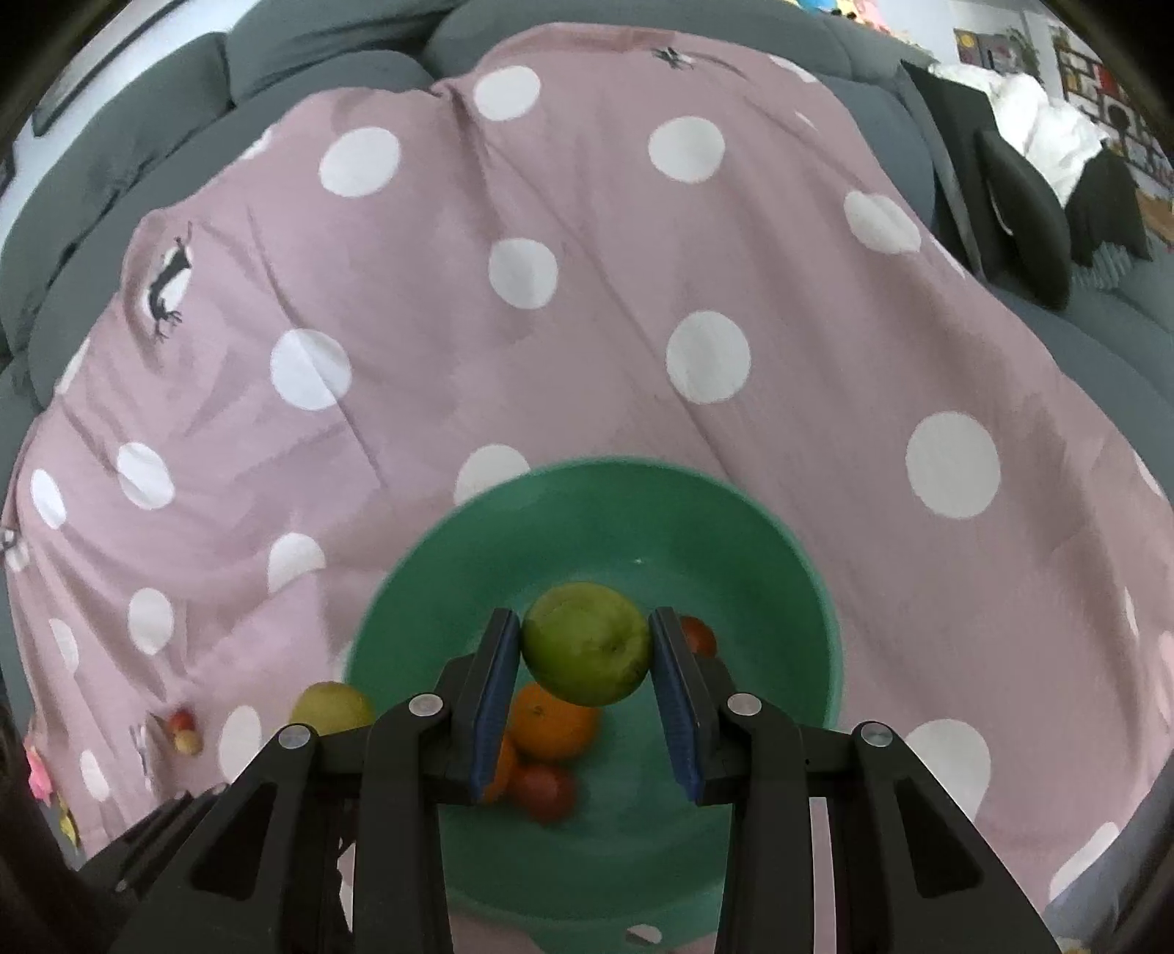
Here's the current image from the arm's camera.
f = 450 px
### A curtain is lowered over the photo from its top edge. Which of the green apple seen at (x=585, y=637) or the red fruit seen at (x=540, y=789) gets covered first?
the green apple

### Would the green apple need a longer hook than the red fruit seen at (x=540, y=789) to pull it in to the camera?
no

